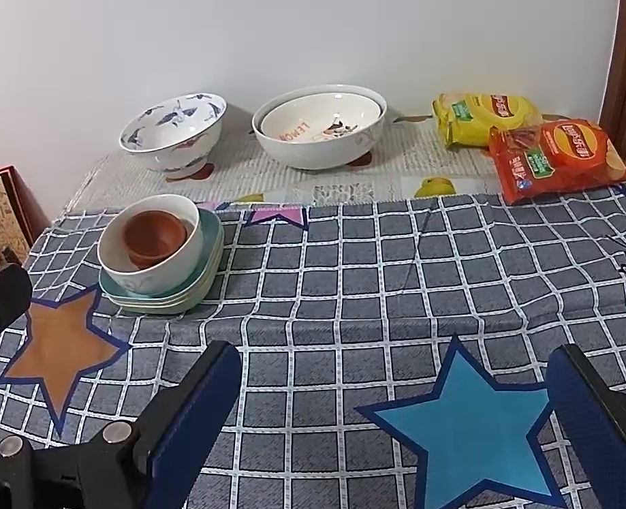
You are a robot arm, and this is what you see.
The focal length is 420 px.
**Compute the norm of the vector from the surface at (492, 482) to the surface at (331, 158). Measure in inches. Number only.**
16.7

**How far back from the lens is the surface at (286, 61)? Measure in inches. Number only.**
25.0

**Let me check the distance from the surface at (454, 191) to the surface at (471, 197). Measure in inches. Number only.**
1.1

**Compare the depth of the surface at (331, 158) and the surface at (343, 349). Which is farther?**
surface at (331, 158)

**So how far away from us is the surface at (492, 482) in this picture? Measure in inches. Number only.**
10.2

